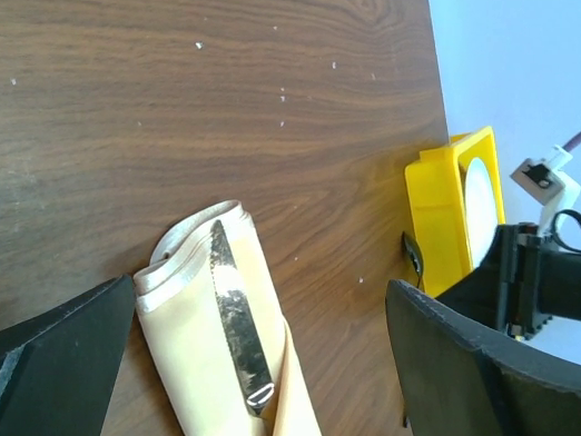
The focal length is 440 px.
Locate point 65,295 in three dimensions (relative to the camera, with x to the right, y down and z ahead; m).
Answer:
(-0.094, 0.032, 0.177)

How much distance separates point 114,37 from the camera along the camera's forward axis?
0.205 metres

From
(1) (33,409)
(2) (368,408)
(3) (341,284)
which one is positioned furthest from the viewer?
(2) (368,408)

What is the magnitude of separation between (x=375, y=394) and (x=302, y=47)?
1.032ft

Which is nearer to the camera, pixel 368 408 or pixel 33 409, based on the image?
pixel 33 409

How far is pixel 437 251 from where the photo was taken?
0.501m

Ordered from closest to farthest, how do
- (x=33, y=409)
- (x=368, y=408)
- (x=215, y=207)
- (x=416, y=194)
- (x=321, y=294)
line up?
(x=33, y=409) < (x=215, y=207) < (x=321, y=294) < (x=368, y=408) < (x=416, y=194)

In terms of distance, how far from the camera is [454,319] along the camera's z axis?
0.107m

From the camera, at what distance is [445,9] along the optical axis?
0.697 meters

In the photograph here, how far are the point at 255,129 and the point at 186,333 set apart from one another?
14.3 cm

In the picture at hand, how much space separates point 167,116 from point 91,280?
94 mm

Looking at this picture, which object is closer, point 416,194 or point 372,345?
point 372,345

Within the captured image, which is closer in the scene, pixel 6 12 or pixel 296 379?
pixel 6 12

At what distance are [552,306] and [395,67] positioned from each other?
0.307 m

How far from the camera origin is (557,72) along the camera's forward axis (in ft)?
2.080

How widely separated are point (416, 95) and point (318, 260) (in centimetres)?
33.5

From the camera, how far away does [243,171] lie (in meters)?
0.275

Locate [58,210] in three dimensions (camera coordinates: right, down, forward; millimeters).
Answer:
(-97, -3, 178)

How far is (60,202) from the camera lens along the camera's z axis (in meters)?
0.179

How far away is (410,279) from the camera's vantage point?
0.497 meters

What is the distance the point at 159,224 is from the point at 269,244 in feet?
0.298

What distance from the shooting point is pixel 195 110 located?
0.245 meters

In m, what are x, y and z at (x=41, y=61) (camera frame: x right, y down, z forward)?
(-0.103, -0.065, 0.176)
